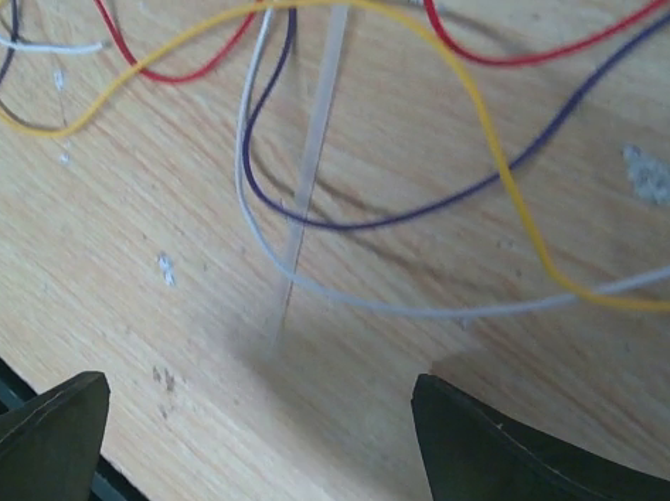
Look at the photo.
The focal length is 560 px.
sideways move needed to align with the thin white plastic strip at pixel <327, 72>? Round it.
Right by 2 centimetres.
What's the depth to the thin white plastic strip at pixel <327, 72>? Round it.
About 16 centimetres.
